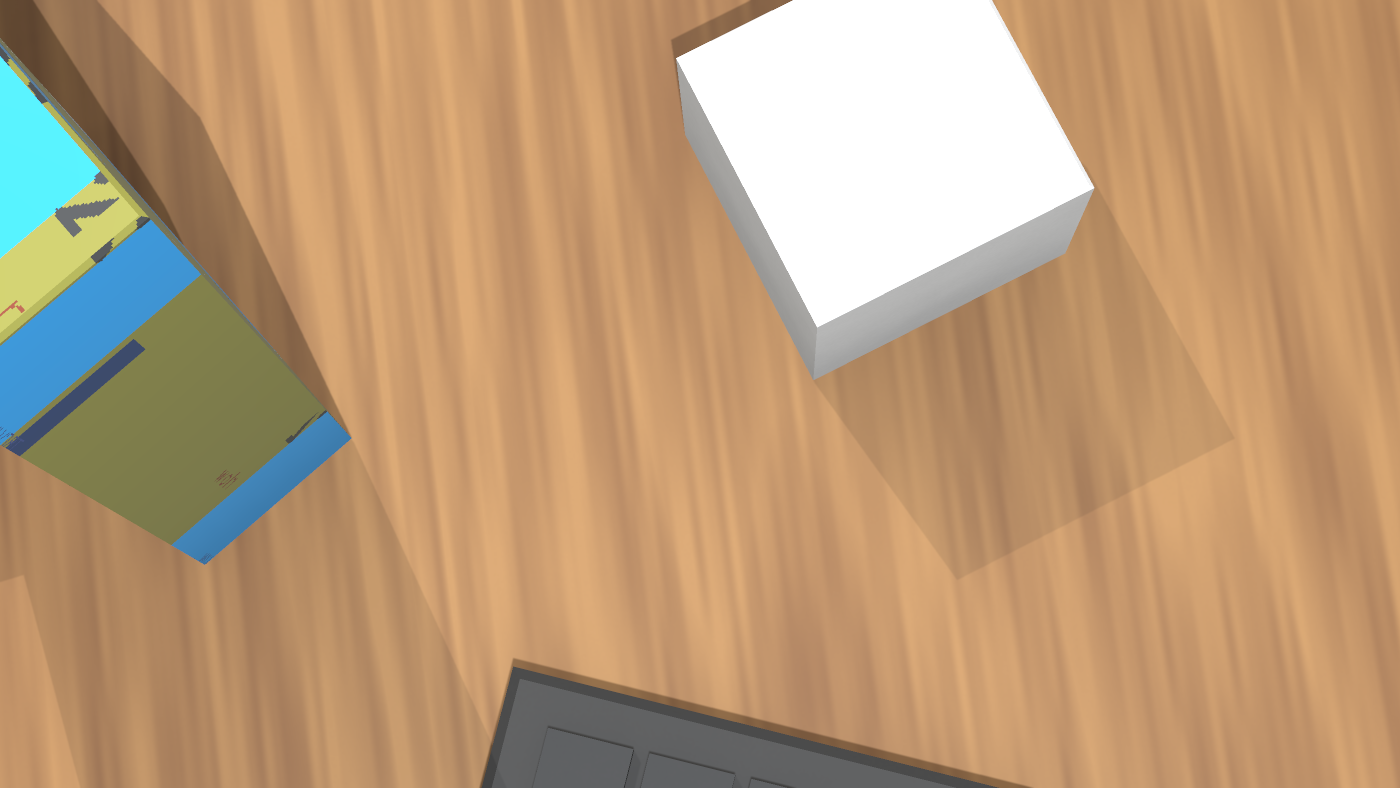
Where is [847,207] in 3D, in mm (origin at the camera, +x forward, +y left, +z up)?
(511, -26, 32)

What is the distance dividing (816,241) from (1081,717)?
10.8 centimetres

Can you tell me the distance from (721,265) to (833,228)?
58 mm

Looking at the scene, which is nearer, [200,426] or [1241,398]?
[200,426]

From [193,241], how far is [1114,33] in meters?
0.183

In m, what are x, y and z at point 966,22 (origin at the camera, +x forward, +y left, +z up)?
(0.516, -0.047, 0.065)

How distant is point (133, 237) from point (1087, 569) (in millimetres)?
232

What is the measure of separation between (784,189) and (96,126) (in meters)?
0.147

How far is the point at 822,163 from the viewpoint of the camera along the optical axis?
0.512 meters

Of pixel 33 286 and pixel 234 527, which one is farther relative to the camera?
pixel 234 527

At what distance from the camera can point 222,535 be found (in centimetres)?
54.8

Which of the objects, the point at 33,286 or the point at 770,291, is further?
the point at 770,291

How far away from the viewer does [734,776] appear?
1.745 ft

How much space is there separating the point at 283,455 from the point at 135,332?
121 mm

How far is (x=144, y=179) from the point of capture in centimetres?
57.1

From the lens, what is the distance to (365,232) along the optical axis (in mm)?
568

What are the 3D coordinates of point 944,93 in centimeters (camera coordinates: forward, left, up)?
(51.4, -4.3, 5.2)

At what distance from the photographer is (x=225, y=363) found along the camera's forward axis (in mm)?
458

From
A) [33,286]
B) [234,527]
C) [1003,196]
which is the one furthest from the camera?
[234,527]

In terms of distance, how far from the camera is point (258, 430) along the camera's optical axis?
0.506 metres

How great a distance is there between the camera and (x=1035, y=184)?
1.676ft

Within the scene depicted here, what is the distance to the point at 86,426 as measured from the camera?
432 mm

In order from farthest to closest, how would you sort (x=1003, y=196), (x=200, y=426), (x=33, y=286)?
(x=1003, y=196) → (x=200, y=426) → (x=33, y=286)
